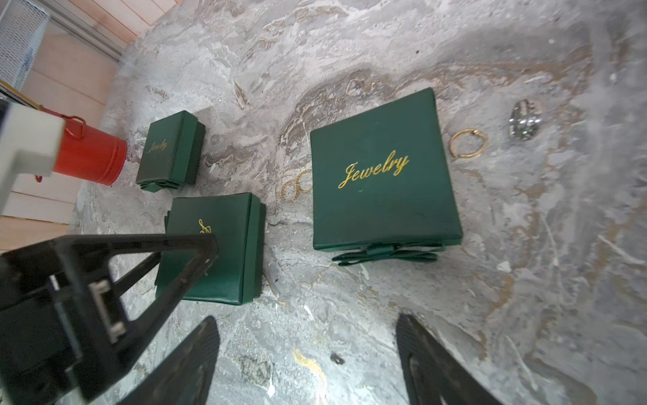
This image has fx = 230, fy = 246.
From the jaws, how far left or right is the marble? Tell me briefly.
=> 4.6 inches right or so.
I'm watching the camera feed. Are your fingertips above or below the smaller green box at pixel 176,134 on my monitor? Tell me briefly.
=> In the shot, the fingertips are below the smaller green box at pixel 176,134.
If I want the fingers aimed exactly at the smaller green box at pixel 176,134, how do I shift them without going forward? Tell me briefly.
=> 6.6 inches left and 1.2 inches up should do it.
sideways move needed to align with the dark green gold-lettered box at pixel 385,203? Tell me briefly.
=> Just about 1.7 inches right.
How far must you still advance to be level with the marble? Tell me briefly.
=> 1.0 inches.
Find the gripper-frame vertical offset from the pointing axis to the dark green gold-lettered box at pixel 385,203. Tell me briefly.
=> Go 1.0 inches up.
